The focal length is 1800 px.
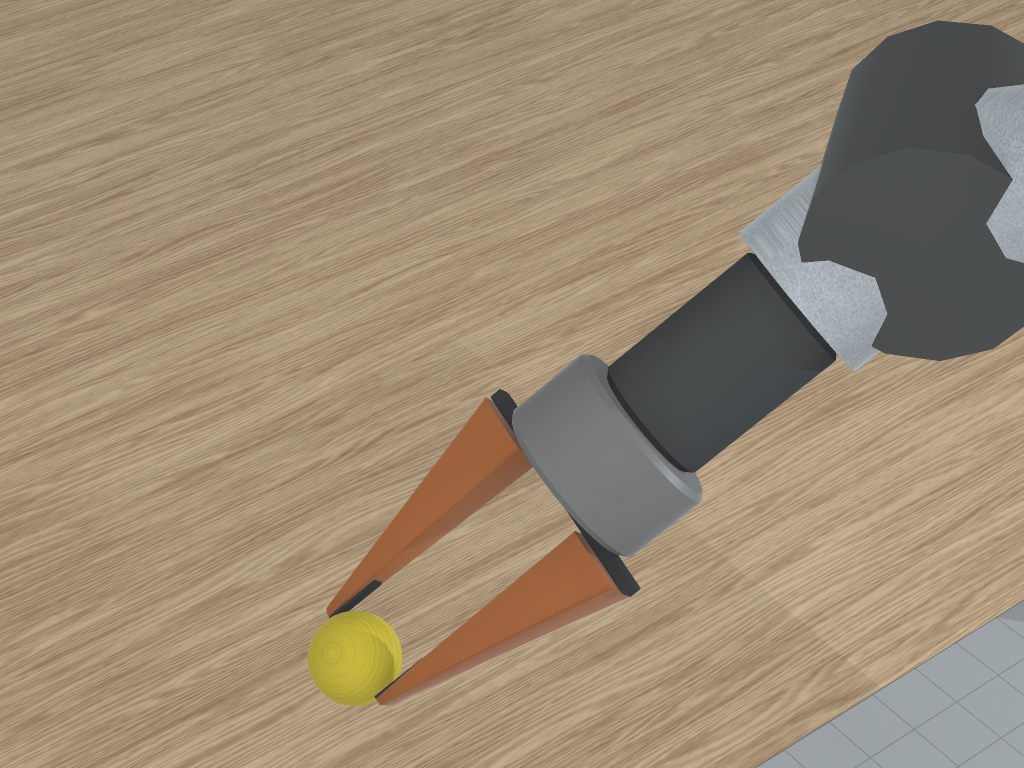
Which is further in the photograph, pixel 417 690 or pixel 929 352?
pixel 417 690

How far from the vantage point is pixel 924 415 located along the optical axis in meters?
2.65

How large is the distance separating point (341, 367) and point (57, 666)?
0.70 metres

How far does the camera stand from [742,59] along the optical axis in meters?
3.55

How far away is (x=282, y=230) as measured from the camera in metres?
3.14

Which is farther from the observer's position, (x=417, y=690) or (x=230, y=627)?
(x=230, y=627)

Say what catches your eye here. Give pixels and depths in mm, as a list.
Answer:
- ball (354,657): 741 mm

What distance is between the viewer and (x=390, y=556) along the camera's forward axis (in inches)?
29.77

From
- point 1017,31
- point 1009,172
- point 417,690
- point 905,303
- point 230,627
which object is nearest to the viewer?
point 1009,172

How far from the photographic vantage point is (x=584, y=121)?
3.39 meters

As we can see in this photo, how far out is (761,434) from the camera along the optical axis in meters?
2.63

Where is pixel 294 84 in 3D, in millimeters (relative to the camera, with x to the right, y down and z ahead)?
(-429, -590, 3558)

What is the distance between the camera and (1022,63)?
0.70 meters

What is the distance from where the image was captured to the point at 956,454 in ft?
8.46

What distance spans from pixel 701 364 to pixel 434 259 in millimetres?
2362

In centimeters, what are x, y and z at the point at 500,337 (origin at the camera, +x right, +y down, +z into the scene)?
(-1.8, -7.4, 285.7)

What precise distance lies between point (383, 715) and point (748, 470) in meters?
0.66

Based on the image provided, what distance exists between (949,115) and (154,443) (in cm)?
215.4
